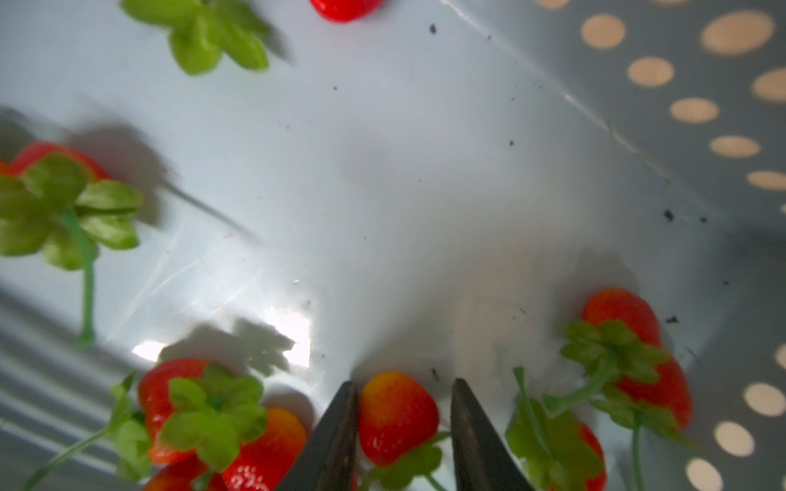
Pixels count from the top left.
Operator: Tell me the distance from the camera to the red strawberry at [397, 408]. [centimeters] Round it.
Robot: 8
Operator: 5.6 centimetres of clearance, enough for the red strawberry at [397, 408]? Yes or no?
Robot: Yes
